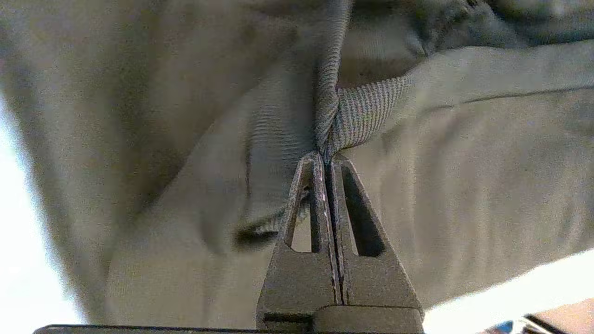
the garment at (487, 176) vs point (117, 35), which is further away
the garment at (487, 176)

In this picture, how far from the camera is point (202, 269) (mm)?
approximately 176 mm

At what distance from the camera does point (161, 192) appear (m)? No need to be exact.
approximately 0.17 m

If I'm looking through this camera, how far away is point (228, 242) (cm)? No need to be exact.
approximately 18 cm

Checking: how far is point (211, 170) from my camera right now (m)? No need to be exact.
approximately 0.17 m

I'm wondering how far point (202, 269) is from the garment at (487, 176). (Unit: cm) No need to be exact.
approximately 27 cm

